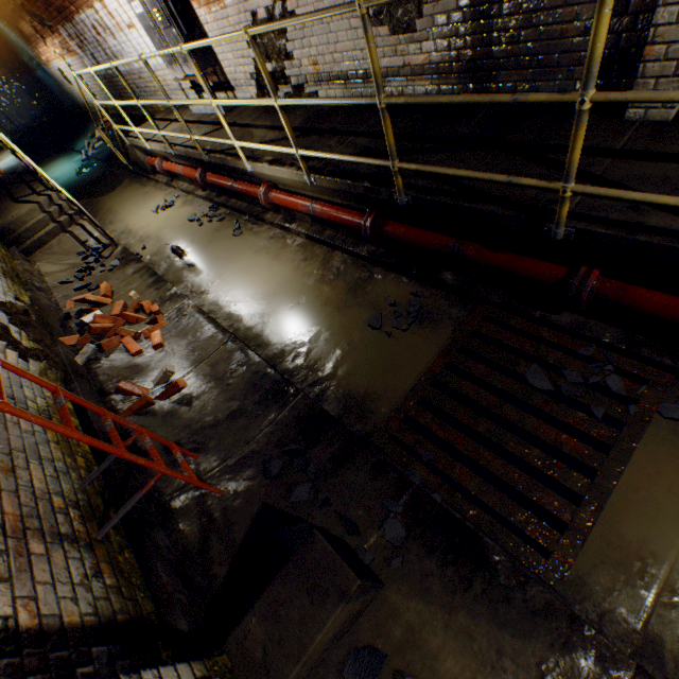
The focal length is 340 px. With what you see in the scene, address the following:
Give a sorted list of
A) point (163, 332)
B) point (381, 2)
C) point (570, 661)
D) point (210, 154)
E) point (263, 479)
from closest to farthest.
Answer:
1. point (570, 661)
2. point (381, 2)
3. point (263, 479)
4. point (163, 332)
5. point (210, 154)

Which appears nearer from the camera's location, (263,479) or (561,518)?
(561,518)

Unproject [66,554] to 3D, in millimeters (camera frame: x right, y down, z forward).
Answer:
(-1366, 1074, 1697)

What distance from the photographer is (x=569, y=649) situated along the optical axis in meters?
1.67

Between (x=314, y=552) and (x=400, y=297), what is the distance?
97.3 inches

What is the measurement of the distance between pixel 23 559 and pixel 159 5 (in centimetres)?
690

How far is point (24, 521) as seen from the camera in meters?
1.67

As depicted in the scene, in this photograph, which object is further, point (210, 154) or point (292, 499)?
point (210, 154)

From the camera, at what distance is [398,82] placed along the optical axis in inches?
146

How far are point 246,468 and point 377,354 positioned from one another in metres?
1.50

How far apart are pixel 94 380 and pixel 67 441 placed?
1252mm

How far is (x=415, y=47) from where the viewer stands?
331cm

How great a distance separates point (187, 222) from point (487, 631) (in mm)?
6859

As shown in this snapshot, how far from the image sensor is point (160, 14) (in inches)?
200

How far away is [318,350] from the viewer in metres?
3.48

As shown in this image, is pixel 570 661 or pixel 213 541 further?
pixel 213 541

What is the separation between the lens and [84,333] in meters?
4.31

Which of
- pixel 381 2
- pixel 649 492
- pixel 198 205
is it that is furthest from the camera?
pixel 198 205

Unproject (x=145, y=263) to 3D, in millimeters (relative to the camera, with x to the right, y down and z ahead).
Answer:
(-3199, -1253, 5609)

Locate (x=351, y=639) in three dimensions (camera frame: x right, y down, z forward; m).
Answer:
(0.07, 1.64, 1.85)

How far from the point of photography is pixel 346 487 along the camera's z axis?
8.07 ft

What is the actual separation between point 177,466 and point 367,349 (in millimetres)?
1908

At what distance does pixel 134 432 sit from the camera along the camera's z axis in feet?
9.86
